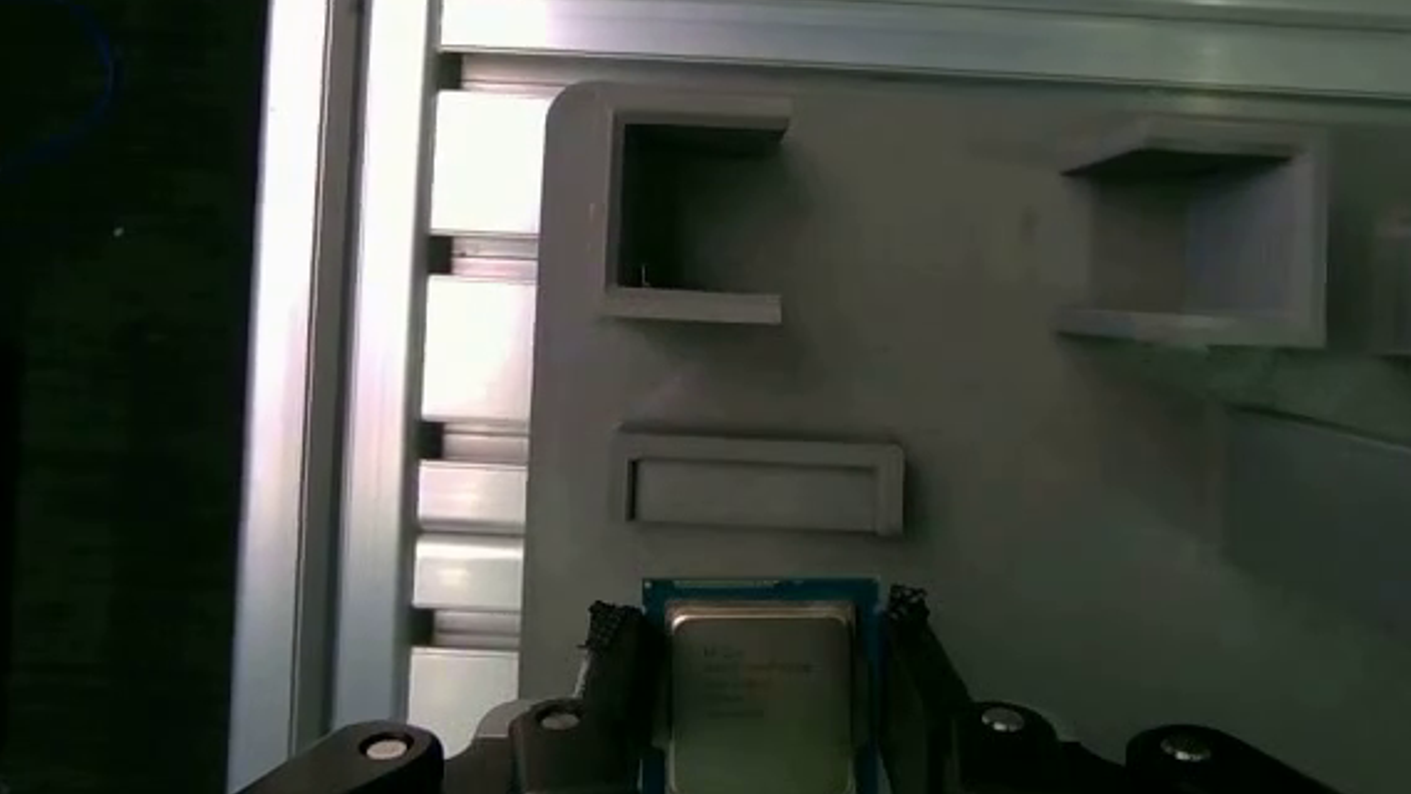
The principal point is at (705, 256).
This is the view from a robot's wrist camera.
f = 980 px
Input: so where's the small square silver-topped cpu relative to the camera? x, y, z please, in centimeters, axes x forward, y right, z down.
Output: (14.6, 0.8, 6.2)
